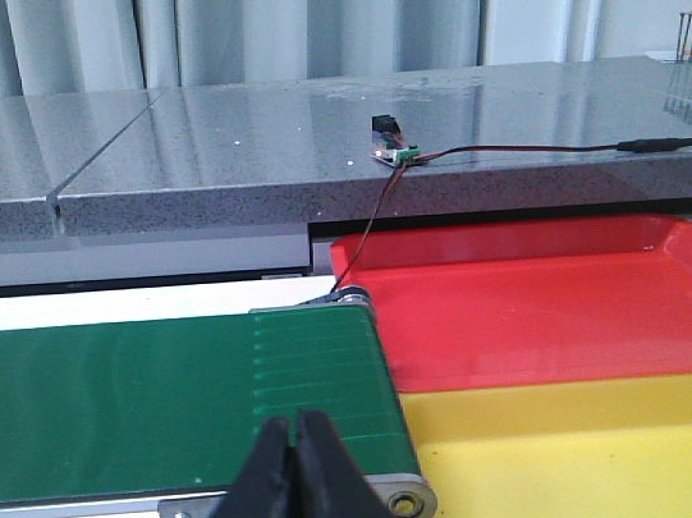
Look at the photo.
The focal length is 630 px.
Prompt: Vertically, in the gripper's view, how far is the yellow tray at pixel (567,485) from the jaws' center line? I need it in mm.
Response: 147 down

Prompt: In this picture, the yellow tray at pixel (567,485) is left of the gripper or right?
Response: right

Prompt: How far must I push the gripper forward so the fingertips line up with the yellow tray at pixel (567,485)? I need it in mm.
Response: 187

